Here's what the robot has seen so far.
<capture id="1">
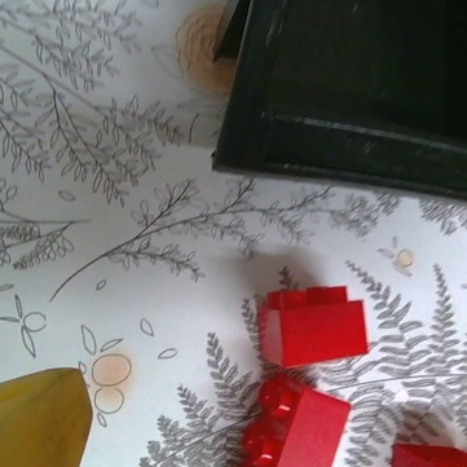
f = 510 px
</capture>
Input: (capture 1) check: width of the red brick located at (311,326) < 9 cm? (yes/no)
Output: yes
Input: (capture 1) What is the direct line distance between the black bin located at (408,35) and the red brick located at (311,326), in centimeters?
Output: 14.6
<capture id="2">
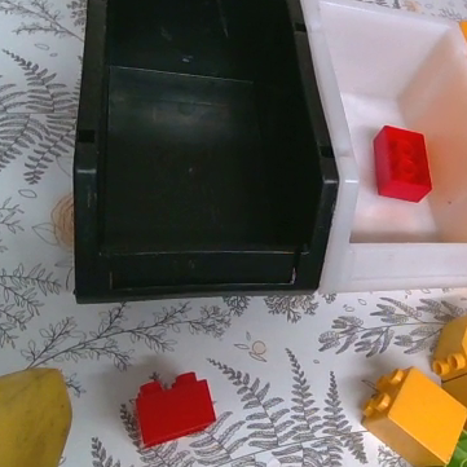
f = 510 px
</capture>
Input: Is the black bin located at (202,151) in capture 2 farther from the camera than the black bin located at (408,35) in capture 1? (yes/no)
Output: yes
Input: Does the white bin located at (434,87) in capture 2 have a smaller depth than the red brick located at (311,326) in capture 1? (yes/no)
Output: no
